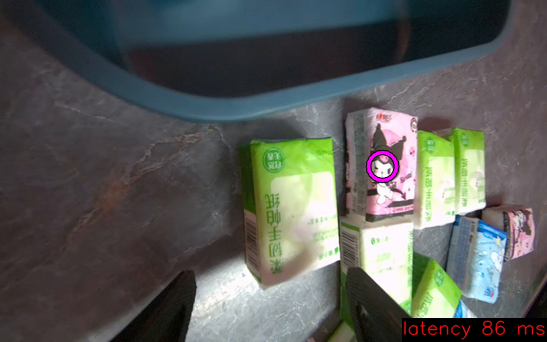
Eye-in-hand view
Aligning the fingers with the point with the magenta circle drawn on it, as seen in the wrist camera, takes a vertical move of 3.1 cm up.
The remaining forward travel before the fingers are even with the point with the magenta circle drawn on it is 5.4 cm.
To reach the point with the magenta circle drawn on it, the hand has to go right.
